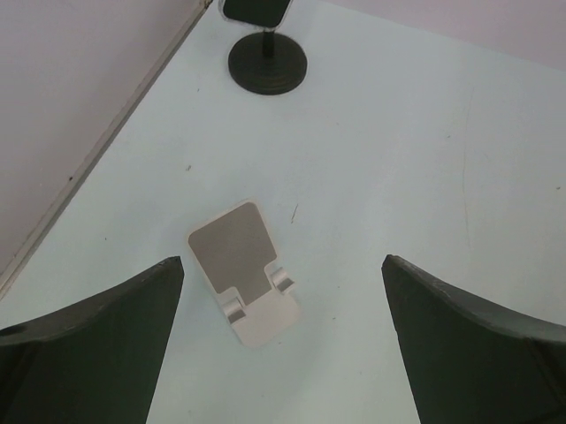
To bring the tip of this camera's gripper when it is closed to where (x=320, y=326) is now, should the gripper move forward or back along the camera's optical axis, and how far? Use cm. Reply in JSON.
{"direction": "forward", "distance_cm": 20.3}

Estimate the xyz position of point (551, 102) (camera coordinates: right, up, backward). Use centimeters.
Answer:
(39.0, 16.5, -50.3)

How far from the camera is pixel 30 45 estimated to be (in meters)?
0.344

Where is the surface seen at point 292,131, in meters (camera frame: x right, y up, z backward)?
(0.008, 0.110, -0.455)

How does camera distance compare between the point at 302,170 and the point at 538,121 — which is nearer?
the point at 302,170

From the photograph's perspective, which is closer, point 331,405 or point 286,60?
point 331,405

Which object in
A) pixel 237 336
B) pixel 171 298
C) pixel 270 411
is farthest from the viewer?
pixel 237 336

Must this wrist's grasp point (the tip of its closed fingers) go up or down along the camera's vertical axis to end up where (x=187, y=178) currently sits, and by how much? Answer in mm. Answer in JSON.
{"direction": "up", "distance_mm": 61}

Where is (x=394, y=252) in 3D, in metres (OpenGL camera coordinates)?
(0.123, -0.042, -0.391)

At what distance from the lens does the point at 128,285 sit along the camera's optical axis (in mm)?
107

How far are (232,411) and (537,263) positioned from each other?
14.60 inches

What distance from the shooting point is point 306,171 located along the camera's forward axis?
43.0 cm

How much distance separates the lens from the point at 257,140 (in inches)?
17.53

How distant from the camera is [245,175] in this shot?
42.3 centimetres

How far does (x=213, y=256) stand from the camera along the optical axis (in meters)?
0.272

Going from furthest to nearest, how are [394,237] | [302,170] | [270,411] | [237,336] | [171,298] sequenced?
[302,170] > [394,237] > [237,336] > [270,411] > [171,298]

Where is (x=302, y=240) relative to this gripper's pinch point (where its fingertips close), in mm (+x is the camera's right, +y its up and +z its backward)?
(20, -12, -241)

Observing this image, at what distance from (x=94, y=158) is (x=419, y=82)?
18.76 inches

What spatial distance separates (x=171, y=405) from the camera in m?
0.314

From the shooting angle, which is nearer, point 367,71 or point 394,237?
point 394,237

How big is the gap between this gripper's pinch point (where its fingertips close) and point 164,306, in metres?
0.051

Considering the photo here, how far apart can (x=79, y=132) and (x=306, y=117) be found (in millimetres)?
297

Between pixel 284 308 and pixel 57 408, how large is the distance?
11.64 inches

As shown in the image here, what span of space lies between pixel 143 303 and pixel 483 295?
14.89 inches

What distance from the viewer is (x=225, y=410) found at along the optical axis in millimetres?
315

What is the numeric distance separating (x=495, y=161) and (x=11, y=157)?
578mm

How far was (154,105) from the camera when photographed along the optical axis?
460 millimetres
